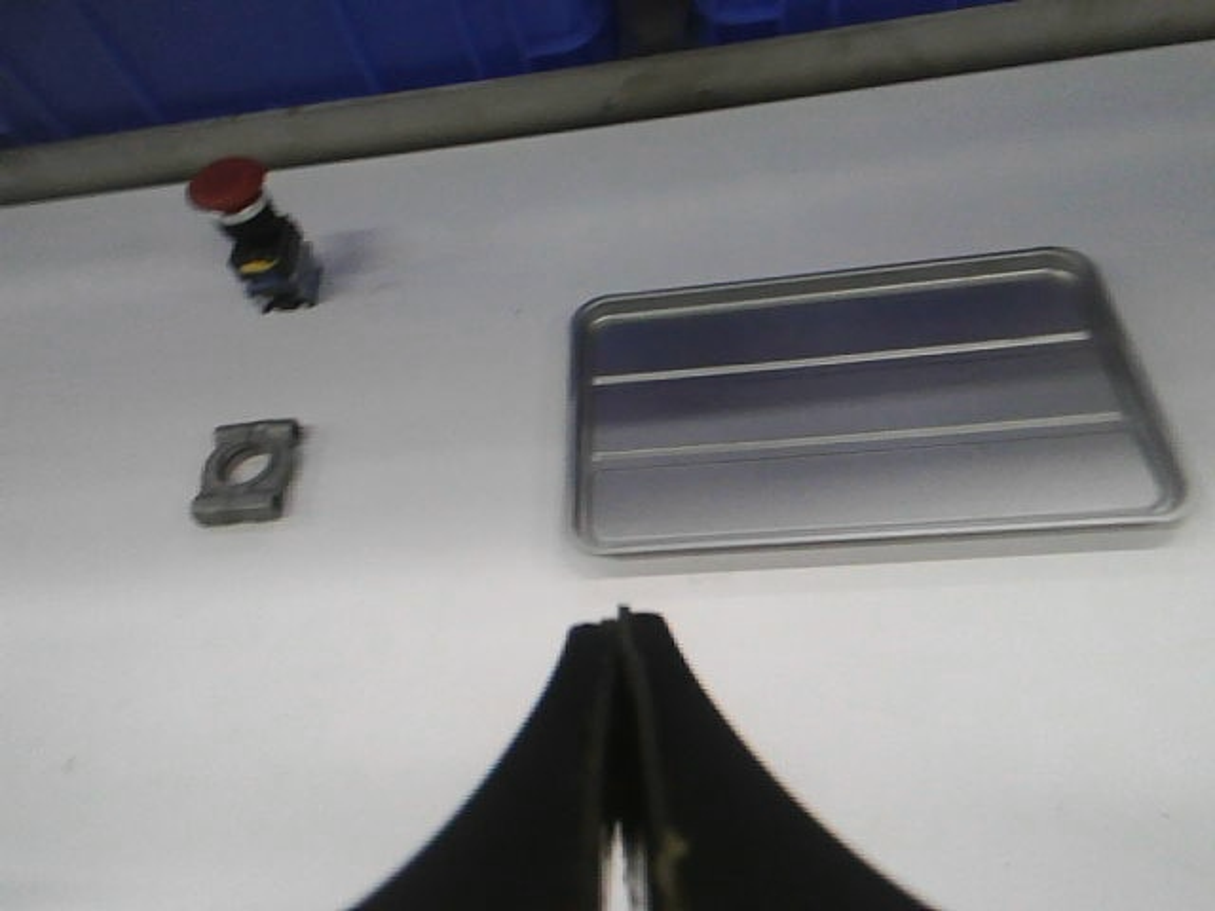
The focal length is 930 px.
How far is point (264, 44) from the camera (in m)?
0.53
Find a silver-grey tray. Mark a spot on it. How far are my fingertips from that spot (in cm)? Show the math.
Where the fingertips would meet: pixel (625, 690), depth ≈ 11.7 cm
Silver-grey tray: pixel (946, 397), depth ≈ 39.5 cm
Forward = object depth − fingertip depth = 39.5 − 11.7 = 27.8 cm
Right of the fingertips ≈ 14.2 cm
Down from the fingertips ≈ -4.7 cm
Straight-line distance = √(forward² + right² + down²) = √(27.8² + 14.2² + (-4.7)²) = 31.6 cm
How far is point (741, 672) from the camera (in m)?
0.34
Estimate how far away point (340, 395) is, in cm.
45.6
